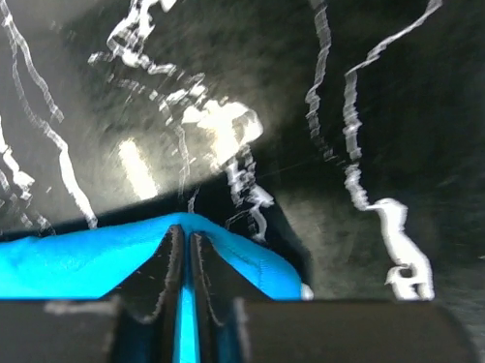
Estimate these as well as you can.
Need the left-right offset of the blue cloth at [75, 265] wrt the fingertips. Measure in meters.

0.059 left

What's the depth of the blue cloth in this frame? Measure in meters. Just the number.

0.200

